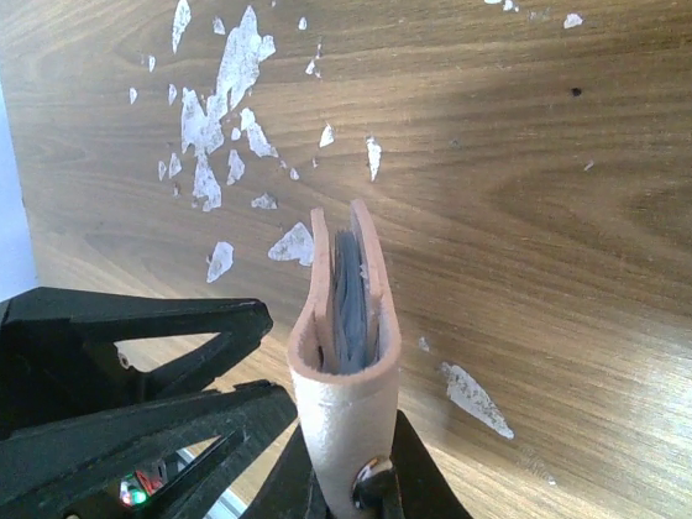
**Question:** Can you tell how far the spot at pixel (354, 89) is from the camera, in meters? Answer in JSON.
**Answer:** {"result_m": 0.168}

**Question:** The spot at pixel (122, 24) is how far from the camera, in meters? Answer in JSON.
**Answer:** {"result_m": 0.287}

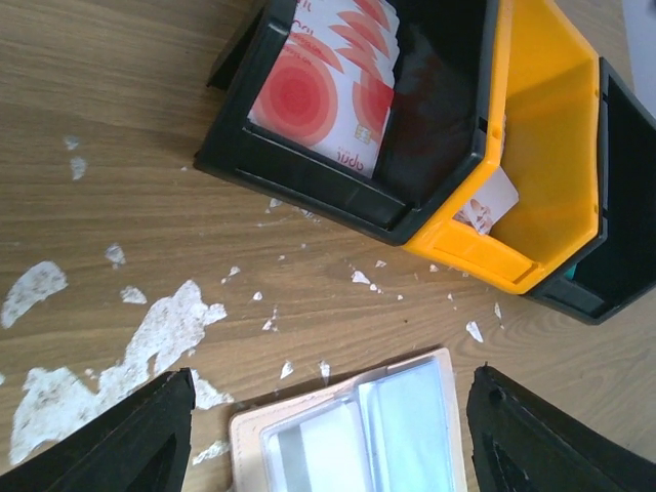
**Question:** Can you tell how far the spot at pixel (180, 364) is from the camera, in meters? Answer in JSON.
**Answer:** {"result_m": 0.182}

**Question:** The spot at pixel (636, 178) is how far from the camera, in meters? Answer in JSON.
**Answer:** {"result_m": 0.350}

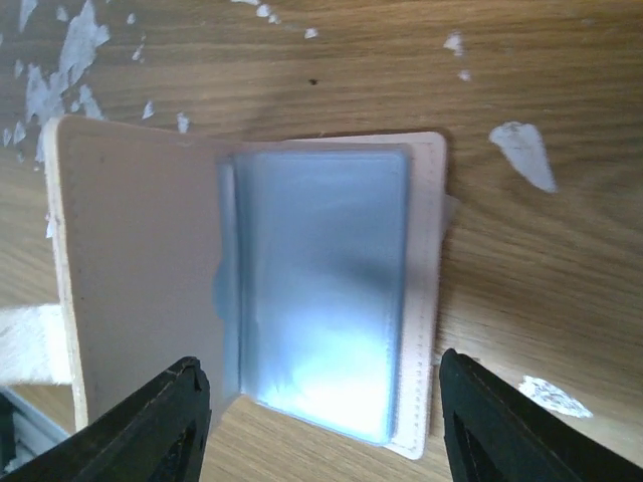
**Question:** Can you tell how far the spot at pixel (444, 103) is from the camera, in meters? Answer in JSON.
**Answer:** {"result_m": 0.116}

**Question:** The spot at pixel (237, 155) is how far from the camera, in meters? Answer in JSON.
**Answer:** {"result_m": 0.151}

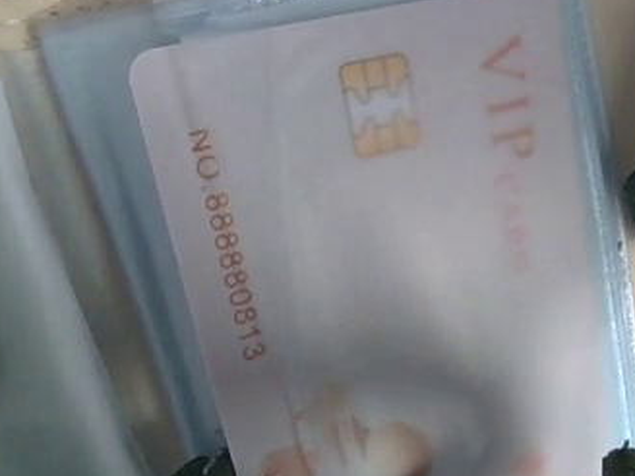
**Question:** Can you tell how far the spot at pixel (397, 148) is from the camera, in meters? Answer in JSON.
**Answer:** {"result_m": 0.092}

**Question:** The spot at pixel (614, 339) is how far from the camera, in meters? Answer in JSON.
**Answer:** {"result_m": 0.108}

